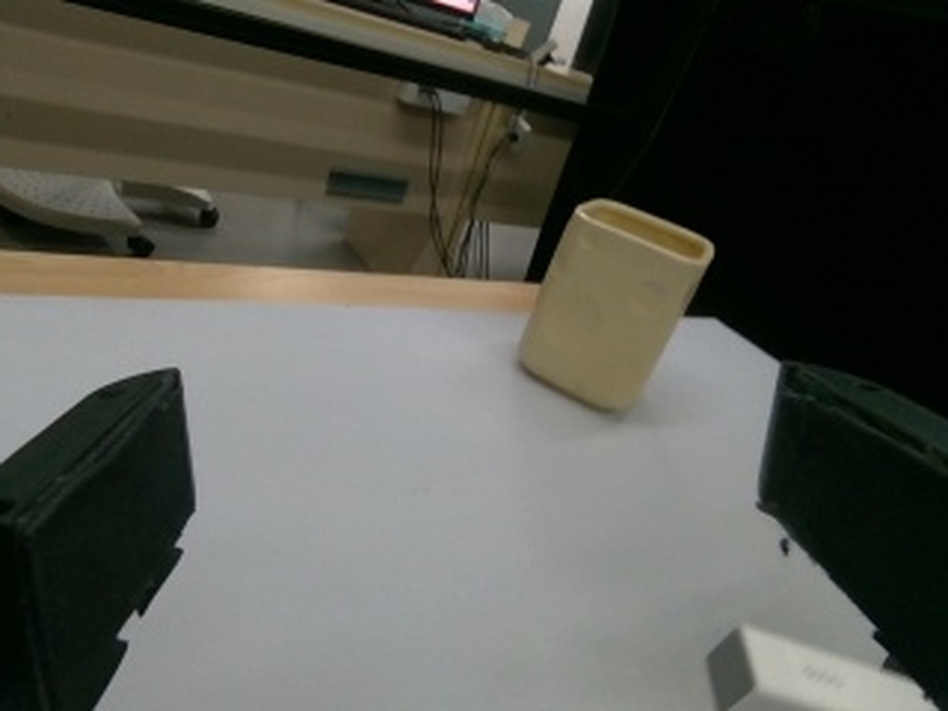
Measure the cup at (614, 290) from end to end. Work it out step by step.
Actual size ≈ 13.0 cm
Edges: (564, 392), (651, 217)
Size in the image = √((651 - 564)² + (392 - 217)²) = 195 px
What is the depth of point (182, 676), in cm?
19.4
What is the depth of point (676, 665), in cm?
25.0
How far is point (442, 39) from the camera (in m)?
1.409
